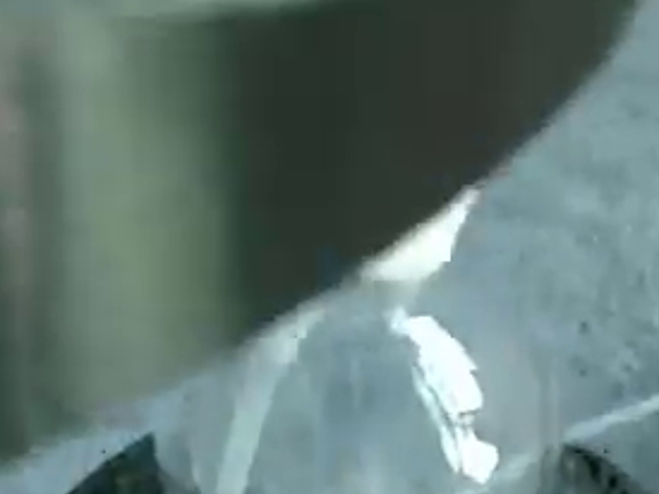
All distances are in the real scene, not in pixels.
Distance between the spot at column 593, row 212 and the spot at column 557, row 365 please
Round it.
About 0.05 m

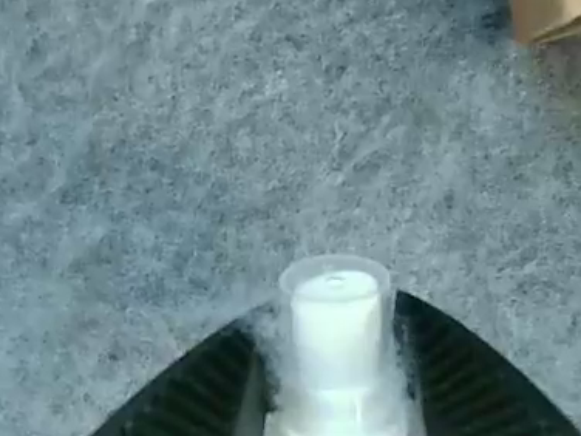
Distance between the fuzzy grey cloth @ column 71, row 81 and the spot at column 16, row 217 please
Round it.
About 0.04 m

